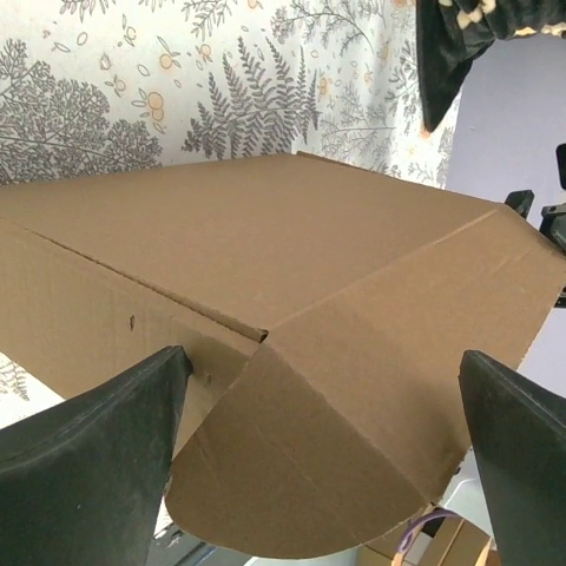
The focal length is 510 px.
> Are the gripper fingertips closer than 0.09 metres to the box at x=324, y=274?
Yep.
